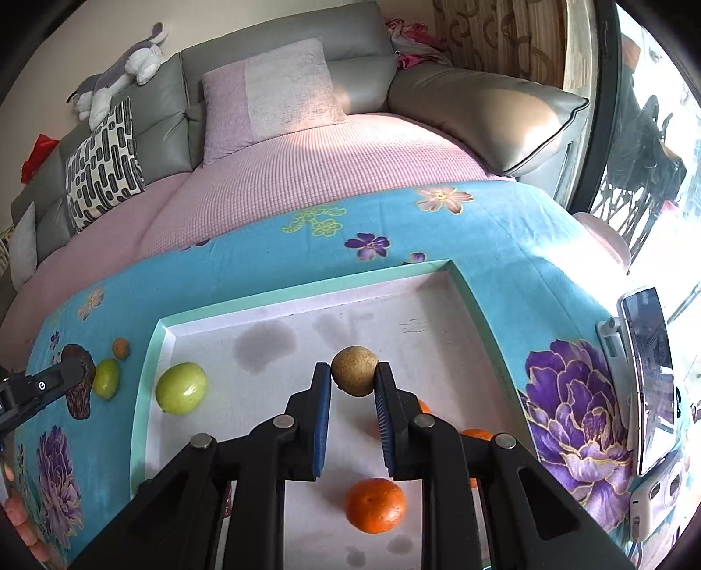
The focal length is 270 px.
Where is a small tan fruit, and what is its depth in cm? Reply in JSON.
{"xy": [354, 370], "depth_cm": 11.1}
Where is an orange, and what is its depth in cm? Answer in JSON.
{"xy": [375, 504], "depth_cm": 11.7}
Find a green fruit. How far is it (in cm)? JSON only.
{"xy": [181, 387], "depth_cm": 17.3}
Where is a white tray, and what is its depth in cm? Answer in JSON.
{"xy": [438, 325], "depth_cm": 21.5}
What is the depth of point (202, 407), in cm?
19.4
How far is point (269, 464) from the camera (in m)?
0.057
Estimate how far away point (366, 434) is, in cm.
17.0
